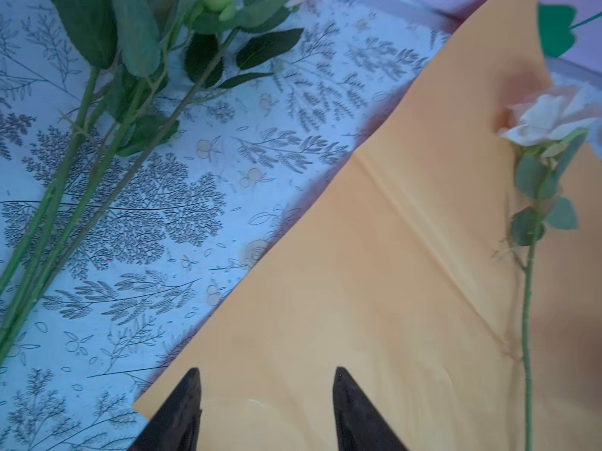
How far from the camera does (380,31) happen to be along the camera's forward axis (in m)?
0.28

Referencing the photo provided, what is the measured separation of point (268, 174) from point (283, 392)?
18.3 cm

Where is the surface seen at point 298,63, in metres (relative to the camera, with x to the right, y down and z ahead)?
(-0.005, -0.140, 0.241)

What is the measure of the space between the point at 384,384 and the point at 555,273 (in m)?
0.27

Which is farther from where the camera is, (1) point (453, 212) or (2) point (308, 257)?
(1) point (453, 212)

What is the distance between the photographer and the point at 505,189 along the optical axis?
13.20 inches

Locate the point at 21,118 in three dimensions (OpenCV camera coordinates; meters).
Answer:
(-0.198, -0.072, 0.158)

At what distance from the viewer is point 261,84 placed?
227 mm

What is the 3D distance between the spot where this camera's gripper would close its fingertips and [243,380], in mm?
142

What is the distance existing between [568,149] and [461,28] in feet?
0.56

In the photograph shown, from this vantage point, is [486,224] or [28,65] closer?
[28,65]

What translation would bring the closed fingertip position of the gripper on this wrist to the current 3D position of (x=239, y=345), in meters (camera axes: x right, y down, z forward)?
(-0.040, 0.042, 0.117)

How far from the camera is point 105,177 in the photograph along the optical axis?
177mm

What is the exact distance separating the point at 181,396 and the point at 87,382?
0.17m

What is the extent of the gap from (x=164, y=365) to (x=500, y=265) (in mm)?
373

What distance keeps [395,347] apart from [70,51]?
0.37 m

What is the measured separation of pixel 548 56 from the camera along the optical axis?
0.38 metres

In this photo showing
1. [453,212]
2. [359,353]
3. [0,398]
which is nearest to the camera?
[0,398]

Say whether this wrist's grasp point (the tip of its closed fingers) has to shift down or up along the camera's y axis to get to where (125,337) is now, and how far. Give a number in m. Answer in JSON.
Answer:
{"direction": "down", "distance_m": 0.026}

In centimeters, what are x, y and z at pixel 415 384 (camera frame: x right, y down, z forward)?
(11.8, 15.6, 27.5)

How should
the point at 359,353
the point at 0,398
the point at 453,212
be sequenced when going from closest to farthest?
1. the point at 0,398
2. the point at 359,353
3. the point at 453,212

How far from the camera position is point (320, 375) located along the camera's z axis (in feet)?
0.77

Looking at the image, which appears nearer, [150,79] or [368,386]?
[150,79]

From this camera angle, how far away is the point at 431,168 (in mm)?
292

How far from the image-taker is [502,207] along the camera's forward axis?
33.1 cm

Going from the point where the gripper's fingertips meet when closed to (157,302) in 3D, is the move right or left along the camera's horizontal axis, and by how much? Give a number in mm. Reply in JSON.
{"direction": "left", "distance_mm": 101}

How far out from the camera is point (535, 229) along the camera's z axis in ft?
1.07
